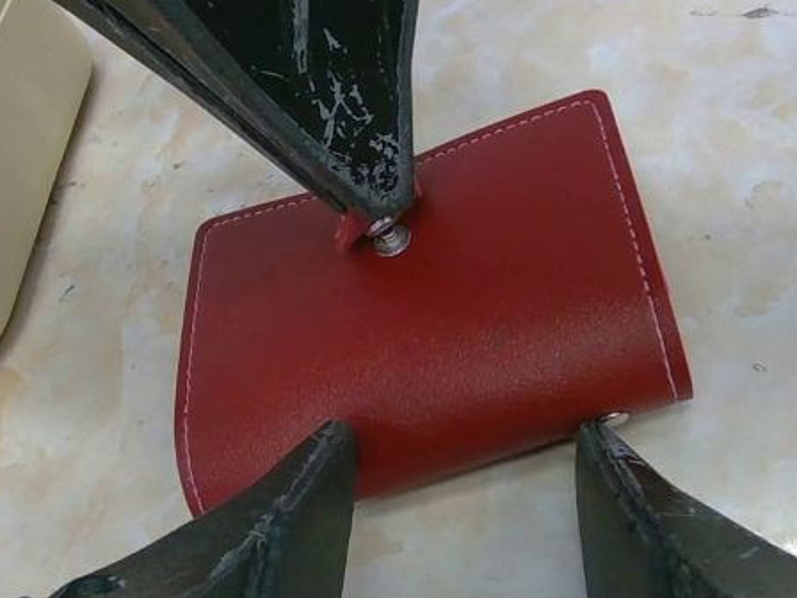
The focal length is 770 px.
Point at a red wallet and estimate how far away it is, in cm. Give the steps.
Pixel: (475, 342)
Endpoints: (177, 393), (650, 241)
Span in the image = sqrt((650 - 177)^2 + (393 - 241)^2) = 497 px
Physical span ≈ 10.2 cm
Distance from the camera = focal length * physical span / span in the image = 770 * 10.2 / 497 = 15.8 cm
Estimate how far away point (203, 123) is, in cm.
26.1
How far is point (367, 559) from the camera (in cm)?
15.8
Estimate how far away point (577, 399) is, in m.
0.14
